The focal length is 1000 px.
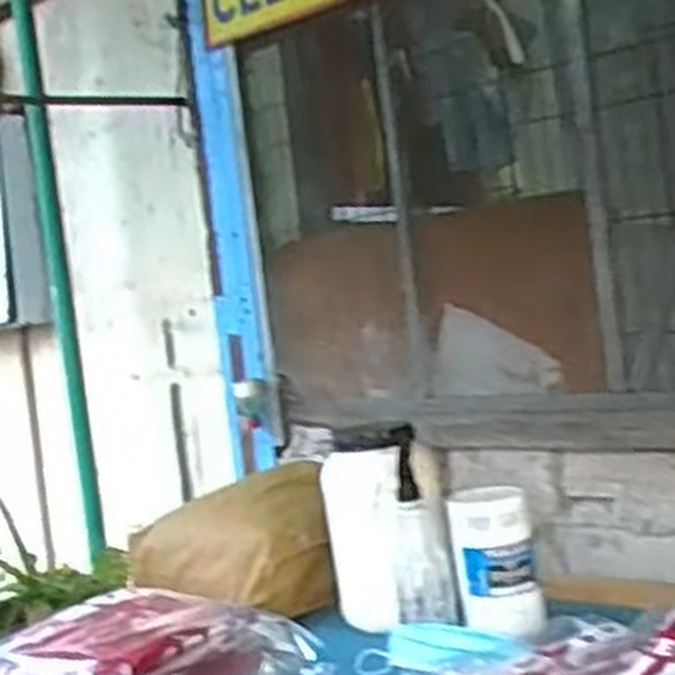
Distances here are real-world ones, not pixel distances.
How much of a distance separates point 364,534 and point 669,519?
1.672 ft

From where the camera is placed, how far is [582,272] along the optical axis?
167.0cm

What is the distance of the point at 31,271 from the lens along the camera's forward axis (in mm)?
2622

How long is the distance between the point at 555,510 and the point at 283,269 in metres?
0.738

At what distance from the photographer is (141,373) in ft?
7.928

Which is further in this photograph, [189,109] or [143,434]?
[143,434]

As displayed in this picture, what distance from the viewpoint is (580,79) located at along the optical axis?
1.639 metres

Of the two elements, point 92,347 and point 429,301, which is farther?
point 92,347

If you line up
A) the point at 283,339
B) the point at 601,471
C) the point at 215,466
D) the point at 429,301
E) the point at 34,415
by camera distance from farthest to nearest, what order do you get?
1. the point at 34,415
2. the point at 215,466
3. the point at 283,339
4. the point at 429,301
5. the point at 601,471

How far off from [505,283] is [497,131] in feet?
0.860

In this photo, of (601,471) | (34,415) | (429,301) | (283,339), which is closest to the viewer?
(601,471)

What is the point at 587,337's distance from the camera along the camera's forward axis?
1.666m

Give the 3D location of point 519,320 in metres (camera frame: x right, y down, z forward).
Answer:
(0.307, -0.030, 1.747)

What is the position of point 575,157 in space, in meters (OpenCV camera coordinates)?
(0.384, -0.294, 1.667)

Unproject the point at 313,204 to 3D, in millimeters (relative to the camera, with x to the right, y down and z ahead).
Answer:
(-52, -283, 2129)

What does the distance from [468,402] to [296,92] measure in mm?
841

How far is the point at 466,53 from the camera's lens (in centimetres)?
175.7

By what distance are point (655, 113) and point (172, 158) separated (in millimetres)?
1147

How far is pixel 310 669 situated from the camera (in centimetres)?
106.7

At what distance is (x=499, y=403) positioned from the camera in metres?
1.721

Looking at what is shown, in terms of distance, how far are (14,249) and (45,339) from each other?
271 mm

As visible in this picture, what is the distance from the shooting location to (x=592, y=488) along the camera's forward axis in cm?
162.0

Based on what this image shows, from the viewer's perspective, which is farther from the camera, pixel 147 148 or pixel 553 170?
pixel 147 148
